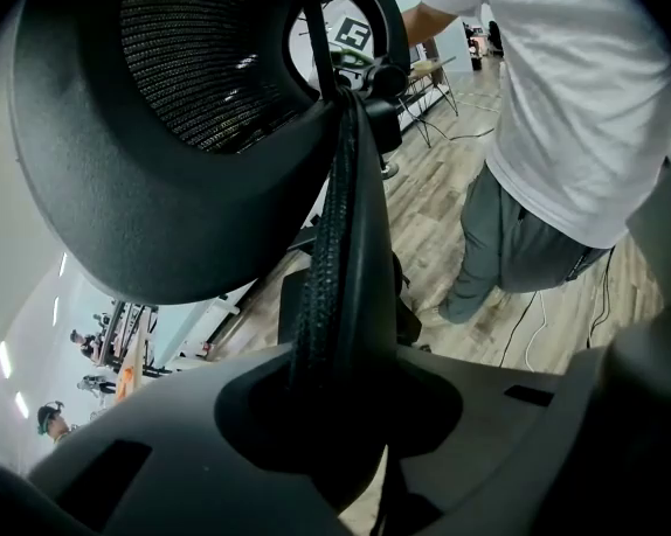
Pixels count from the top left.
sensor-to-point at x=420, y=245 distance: 148 cm.
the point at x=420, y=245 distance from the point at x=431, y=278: 33 cm.
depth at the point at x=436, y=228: 147 cm.
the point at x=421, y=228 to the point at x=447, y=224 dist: 24 cm.
